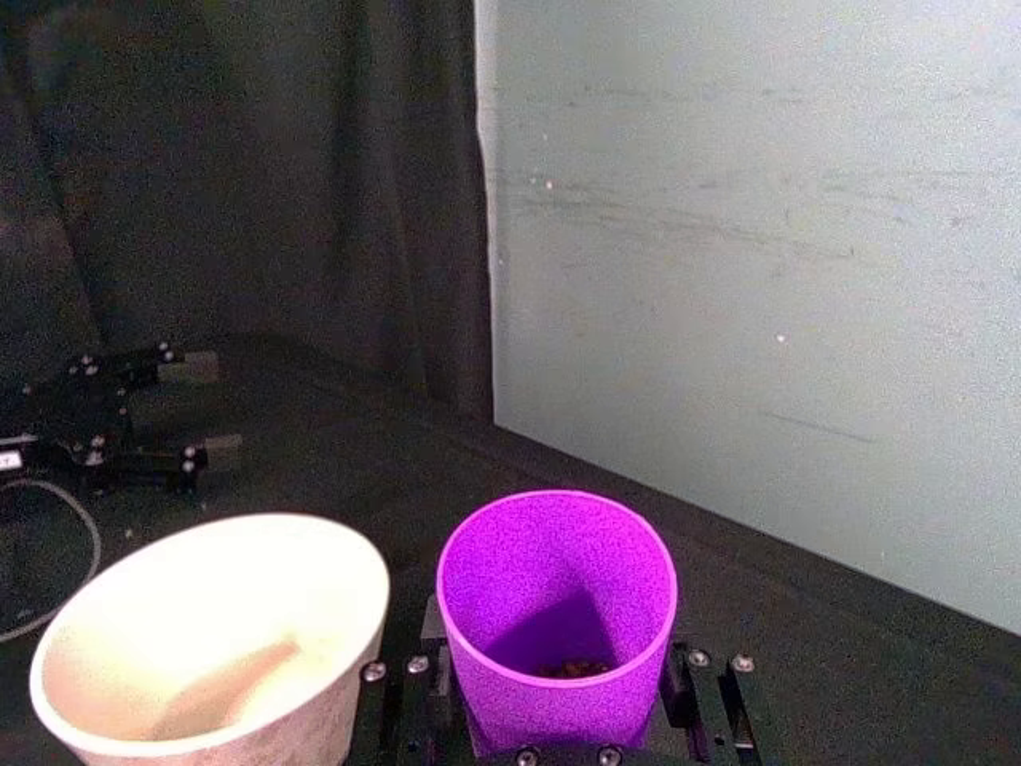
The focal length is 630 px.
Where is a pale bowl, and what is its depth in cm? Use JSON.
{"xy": [94, 637], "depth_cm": 26.5}
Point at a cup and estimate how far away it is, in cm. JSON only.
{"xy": [555, 599], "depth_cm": 16.6}
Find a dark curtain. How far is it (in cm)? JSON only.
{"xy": [241, 190], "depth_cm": 77.7}
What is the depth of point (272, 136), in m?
0.77
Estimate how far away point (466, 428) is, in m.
0.57
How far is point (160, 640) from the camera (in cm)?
29.5
